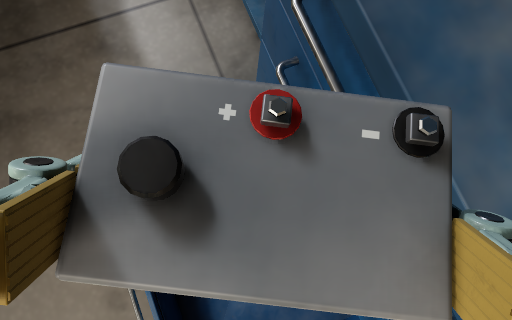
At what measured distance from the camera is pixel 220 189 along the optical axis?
0.155 meters

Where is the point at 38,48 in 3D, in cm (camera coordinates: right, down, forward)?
(-68.2, -34.9, 122.7)

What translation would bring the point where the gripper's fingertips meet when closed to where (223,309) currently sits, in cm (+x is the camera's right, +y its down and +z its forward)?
(-8.3, 35.1, 77.2)

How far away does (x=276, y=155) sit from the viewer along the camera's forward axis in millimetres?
159

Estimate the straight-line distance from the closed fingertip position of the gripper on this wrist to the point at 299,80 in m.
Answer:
0.422

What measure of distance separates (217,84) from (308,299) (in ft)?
0.306

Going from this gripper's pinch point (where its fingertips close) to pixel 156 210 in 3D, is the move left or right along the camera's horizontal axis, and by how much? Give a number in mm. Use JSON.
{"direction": "left", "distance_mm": 41}

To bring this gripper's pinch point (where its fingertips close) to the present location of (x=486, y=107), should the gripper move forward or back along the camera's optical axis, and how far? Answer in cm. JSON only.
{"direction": "forward", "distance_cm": 10.5}

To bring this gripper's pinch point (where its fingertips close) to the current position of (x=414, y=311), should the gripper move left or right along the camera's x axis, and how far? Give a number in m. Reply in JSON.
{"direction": "right", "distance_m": 0.057}

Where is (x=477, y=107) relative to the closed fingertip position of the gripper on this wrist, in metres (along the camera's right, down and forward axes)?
(0.169, -0.061, 0.105)

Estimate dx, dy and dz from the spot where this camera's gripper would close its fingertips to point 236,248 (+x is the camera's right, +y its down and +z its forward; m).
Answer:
(-0.010, 0.014, -0.049)

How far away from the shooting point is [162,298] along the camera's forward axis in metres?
0.821

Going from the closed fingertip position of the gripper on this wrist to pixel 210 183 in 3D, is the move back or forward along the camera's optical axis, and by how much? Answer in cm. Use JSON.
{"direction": "back", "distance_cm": 4.4}

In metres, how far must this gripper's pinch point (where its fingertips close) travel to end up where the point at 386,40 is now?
0.193

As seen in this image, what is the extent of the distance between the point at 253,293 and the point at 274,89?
0.082 m

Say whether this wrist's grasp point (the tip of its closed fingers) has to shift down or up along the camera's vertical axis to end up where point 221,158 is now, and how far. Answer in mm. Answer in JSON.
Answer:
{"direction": "up", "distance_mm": 21}

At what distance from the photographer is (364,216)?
155 mm

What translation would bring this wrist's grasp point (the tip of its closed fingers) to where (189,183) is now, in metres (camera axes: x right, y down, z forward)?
(-0.029, -0.011, -0.044)

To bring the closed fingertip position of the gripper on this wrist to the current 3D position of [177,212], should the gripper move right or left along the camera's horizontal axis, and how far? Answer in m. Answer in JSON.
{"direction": "left", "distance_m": 0.033}

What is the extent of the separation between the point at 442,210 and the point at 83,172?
0.143 meters
